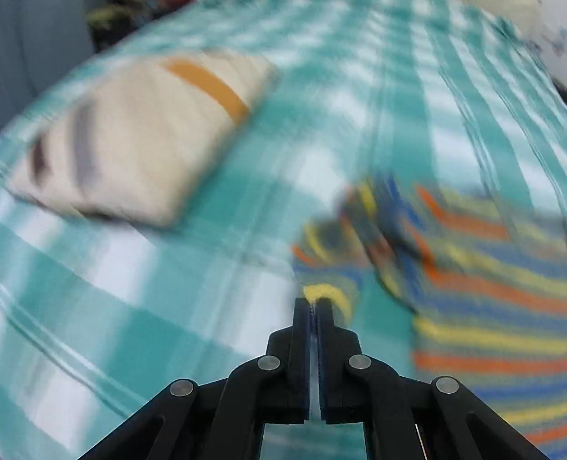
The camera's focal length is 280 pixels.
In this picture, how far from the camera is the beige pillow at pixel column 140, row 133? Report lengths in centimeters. Close to 27.5 cm.
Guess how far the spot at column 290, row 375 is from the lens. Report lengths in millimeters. I'd say 75 mm.
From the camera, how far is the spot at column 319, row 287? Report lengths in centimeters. 23.8 cm from the camera.
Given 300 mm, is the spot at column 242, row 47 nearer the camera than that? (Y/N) N
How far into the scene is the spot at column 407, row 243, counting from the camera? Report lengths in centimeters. Its depth is about 26.0 cm.
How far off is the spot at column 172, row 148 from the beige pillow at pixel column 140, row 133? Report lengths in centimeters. Around 5.2 cm, point to point.
